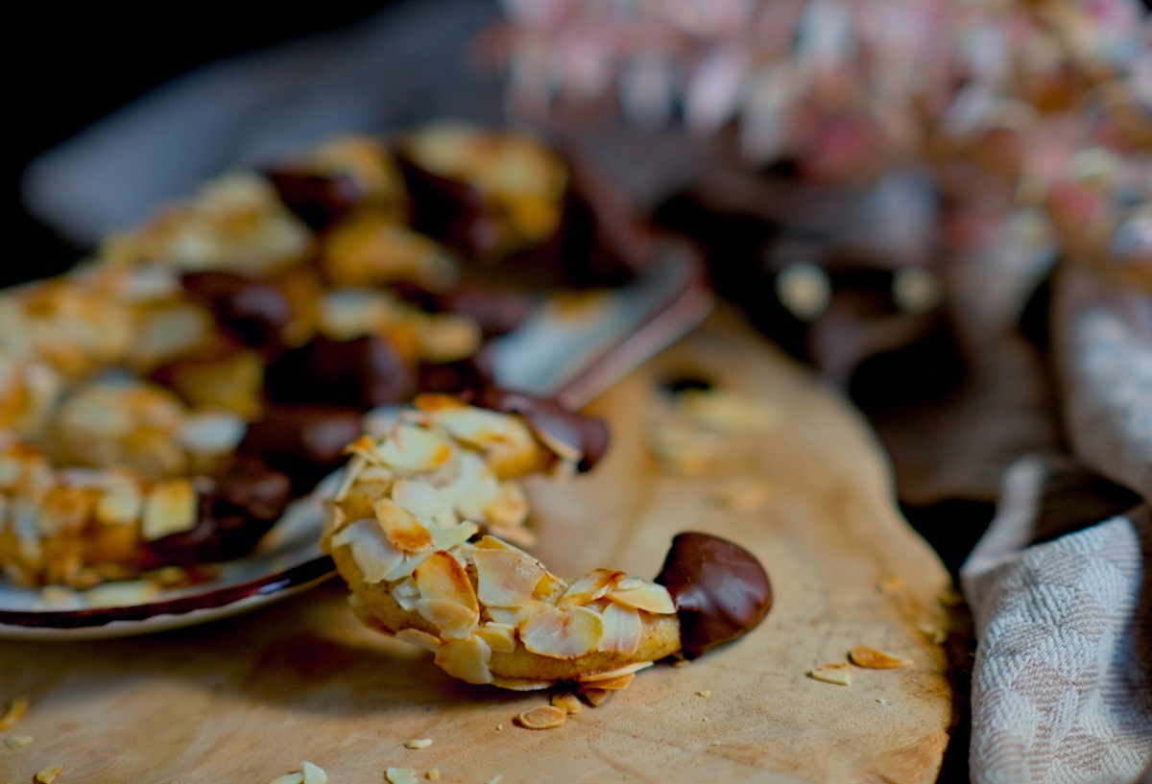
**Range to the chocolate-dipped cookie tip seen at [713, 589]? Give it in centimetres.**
About 24.5 cm

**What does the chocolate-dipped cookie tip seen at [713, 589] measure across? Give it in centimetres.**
About 1.9 cm

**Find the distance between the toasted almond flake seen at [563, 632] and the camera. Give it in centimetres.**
About 23.6 cm

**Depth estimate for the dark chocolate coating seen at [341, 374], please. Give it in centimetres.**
About 29.7 cm

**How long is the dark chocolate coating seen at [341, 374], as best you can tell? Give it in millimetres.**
About 30 mm

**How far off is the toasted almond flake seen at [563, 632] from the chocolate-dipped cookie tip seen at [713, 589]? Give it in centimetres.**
About 2.7 cm

